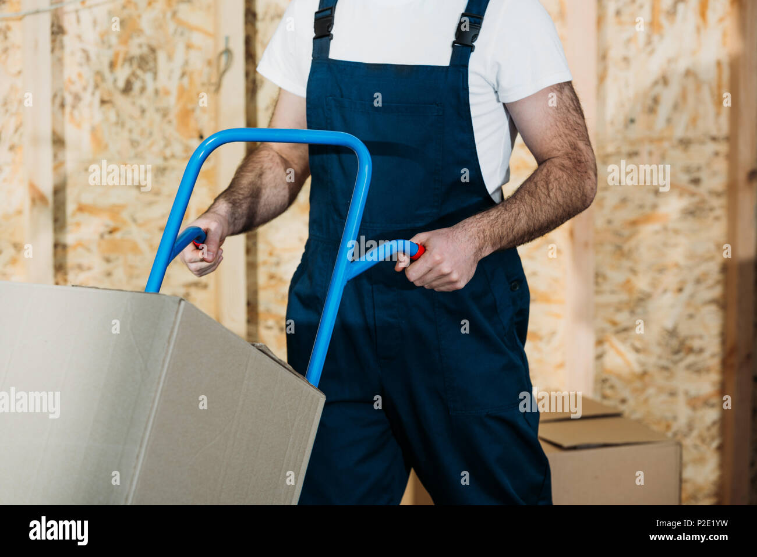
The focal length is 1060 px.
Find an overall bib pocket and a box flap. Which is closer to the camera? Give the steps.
Overall bib pocket: at (386, 148), depth ≈ 178.8 cm
Box flap: at (598, 433), depth ≈ 227.0 cm
Depths: 178.8 < 227.0
Closer: overall bib pocket
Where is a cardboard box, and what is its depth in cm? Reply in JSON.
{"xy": [608, 458], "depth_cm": 218.6}
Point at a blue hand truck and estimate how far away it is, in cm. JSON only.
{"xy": [347, 237], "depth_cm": 151.4}
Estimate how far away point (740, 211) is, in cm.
260.2
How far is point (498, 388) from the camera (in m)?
1.77
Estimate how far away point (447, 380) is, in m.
1.76
